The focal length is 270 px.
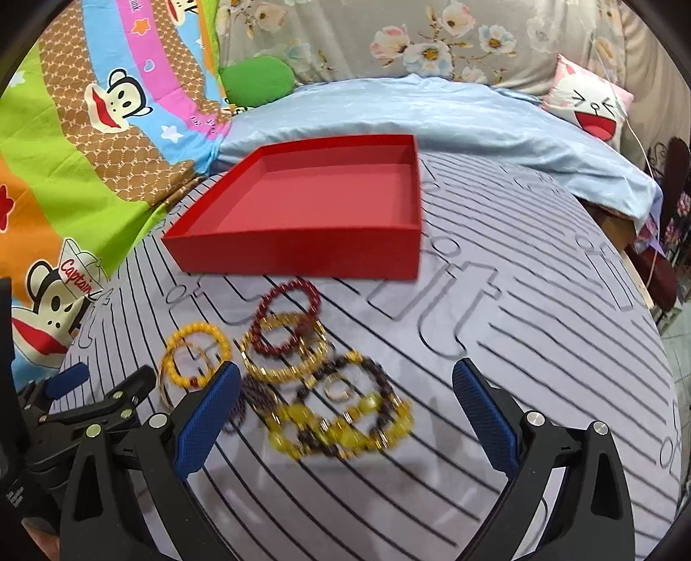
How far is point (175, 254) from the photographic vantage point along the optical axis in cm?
22.9

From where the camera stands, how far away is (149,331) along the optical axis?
205 millimetres

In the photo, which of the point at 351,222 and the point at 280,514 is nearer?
the point at 280,514

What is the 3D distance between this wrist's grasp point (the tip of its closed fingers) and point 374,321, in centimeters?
6.1

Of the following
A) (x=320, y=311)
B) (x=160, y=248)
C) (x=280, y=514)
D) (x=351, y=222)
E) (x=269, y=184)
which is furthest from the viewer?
(x=269, y=184)

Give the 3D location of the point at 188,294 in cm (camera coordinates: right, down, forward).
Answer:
(-15.6, 0.4, 23.1)

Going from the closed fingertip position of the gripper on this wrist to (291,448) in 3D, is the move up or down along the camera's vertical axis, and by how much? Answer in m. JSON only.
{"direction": "down", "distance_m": 0.053}

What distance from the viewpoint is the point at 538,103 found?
696 millimetres

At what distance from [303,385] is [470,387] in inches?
4.05

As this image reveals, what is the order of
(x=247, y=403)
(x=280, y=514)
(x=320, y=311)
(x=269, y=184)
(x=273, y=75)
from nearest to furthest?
1. (x=280, y=514)
2. (x=247, y=403)
3. (x=320, y=311)
4. (x=269, y=184)
5. (x=273, y=75)

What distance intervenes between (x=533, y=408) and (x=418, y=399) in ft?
0.250

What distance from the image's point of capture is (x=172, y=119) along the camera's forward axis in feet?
1.465

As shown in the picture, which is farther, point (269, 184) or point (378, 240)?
point (269, 184)

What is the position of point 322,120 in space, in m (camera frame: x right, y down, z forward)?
(-0.052, -0.359, 0.482)

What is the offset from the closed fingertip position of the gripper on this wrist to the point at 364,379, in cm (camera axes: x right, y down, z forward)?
(1.0, 1.9, 3.0)

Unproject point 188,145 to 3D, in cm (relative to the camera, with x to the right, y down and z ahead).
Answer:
(-36.8, -33.7, 47.5)

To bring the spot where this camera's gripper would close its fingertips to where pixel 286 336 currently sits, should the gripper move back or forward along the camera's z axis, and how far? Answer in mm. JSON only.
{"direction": "forward", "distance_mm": 57}

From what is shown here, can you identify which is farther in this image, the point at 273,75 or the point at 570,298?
the point at 273,75

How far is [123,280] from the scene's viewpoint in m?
0.267

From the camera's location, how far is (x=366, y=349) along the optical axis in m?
0.172

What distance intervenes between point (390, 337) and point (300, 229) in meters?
0.096

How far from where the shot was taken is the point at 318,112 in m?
0.547

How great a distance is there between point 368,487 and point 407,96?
89.8cm

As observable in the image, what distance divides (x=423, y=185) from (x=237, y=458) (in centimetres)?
33.6

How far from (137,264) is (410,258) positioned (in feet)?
1.133

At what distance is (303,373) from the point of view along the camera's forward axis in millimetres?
151

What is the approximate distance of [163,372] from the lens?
175 millimetres
